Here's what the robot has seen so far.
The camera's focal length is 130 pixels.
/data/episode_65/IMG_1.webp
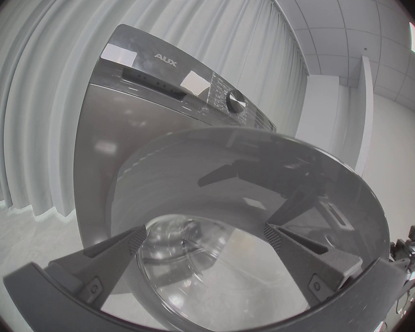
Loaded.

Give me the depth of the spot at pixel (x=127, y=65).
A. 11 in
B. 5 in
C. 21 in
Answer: B. 5 in
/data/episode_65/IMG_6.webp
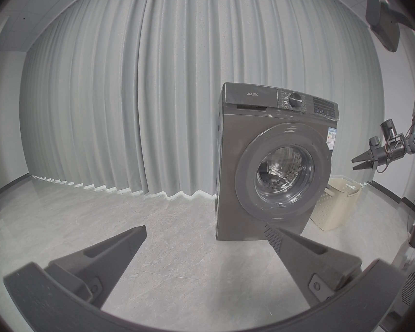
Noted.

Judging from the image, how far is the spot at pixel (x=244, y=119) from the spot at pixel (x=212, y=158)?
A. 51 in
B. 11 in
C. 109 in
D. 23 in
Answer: D. 23 in
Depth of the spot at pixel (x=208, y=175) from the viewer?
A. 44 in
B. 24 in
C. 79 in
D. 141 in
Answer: A. 44 in
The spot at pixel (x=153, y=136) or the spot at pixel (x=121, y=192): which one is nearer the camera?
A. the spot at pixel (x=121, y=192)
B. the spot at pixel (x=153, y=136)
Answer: B. the spot at pixel (x=153, y=136)
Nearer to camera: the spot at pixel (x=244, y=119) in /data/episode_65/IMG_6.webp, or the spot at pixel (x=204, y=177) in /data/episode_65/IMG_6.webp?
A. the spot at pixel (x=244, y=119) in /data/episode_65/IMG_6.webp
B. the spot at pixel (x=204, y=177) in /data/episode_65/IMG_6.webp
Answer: A. the spot at pixel (x=244, y=119) in /data/episode_65/IMG_6.webp
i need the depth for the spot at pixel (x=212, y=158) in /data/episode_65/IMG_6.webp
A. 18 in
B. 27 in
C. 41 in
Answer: C. 41 in
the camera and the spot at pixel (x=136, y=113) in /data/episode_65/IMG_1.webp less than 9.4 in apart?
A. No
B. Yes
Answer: B. Yes
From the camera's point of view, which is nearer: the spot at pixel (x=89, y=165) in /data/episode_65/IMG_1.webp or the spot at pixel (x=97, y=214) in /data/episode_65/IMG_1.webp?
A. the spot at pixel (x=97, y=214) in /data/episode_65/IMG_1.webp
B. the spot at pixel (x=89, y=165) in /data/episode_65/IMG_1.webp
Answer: B. the spot at pixel (x=89, y=165) in /data/episode_65/IMG_1.webp
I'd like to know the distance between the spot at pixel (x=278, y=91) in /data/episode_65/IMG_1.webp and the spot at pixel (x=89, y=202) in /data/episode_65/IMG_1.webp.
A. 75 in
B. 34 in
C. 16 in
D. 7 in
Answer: A. 75 in
